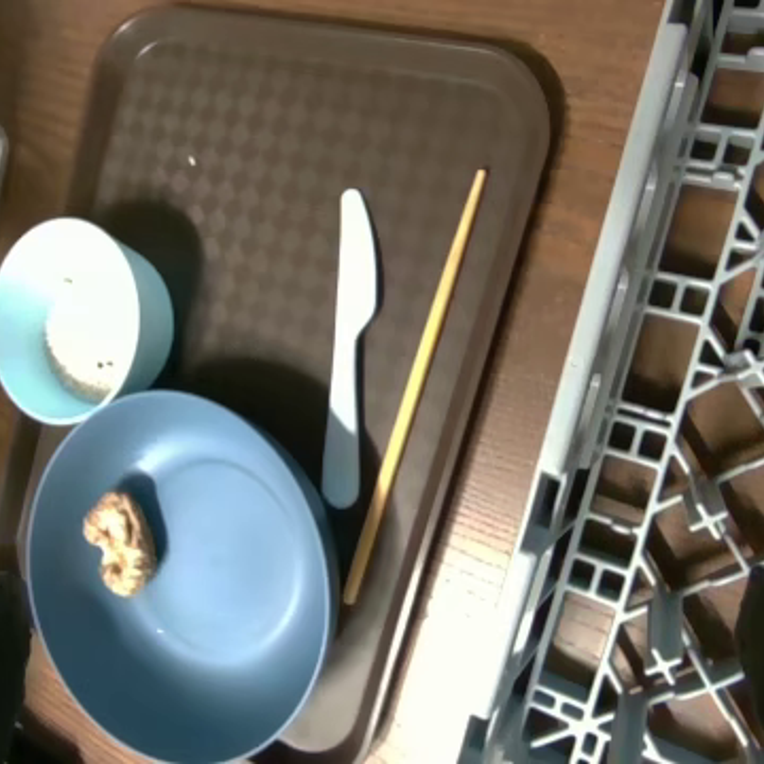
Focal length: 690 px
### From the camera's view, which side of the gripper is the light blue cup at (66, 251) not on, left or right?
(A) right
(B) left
(A)

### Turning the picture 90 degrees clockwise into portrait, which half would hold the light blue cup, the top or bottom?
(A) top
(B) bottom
(A)

